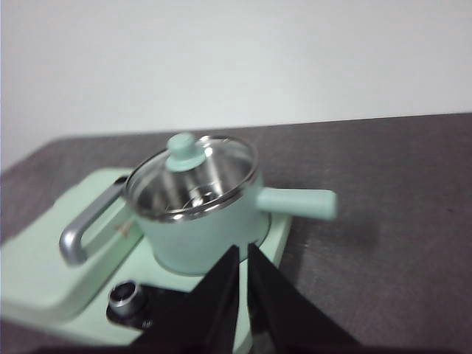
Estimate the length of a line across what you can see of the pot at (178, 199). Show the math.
Actual size: about 17.2 cm
Edges: (194, 273), (204, 137)
Size in pixels = sqrt((204 - 194)^2 + (273 - 137)^2) = 136 px
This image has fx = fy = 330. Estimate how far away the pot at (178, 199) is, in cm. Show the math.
Depth = focal length * actual size / size in pixels = 330 * 17.2 / 136 = 41.7 cm
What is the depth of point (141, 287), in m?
0.37
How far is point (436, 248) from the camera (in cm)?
40.0
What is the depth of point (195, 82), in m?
0.81
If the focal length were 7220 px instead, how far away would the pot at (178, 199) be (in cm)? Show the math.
Depth = focal length * actual size / size in pixels = 7220 * 17.2 / 136 = 913.1 cm
